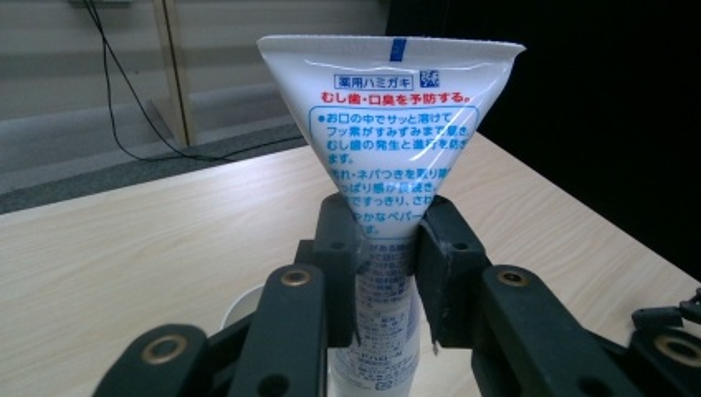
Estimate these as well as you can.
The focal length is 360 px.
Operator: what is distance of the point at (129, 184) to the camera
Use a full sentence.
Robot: From where the picture was taken, the point at (129, 184) is about 130.3 centimeters away.
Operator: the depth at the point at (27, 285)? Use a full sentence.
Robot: Along the camera's viewing axis, the point at (27, 285) is 31.4 centimeters out.
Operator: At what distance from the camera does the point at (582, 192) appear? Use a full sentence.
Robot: Relative to the camera, the point at (582, 192) sits at a depth of 109.9 centimeters.
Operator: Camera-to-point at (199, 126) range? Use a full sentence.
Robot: The camera is separated from the point at (199, 126) by 151.1 centimeters.
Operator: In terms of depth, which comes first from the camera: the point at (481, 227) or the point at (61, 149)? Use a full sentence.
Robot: For the point at (481, 227) versus the point at (61, 149), closer to the camera is the point at (481, 227).
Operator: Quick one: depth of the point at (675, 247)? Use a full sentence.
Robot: The point at (675, 247) appears at a camera distance of 93.6 centimeters.
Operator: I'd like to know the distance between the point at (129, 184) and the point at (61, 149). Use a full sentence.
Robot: In the real scene, the point at (129, 184) and the point at (61, 149) are separated by 23.8 centimeters, point to point.
